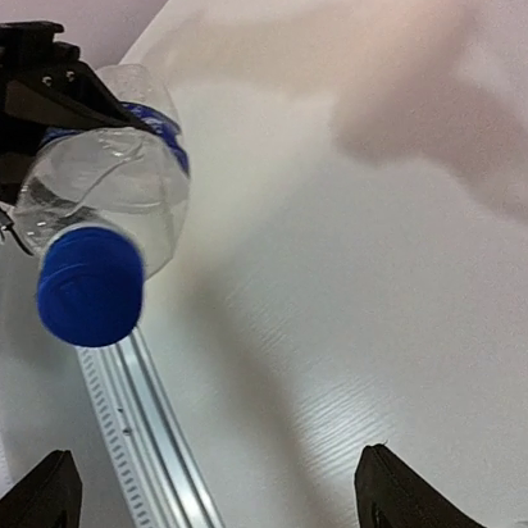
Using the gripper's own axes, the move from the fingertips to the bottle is 40 millimeters to the left, 37 millimeters up and 80 millimeters forward.
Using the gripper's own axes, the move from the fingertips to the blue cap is 32 millimeters to the left, 35 millimeters up and 34 millimeters forward.
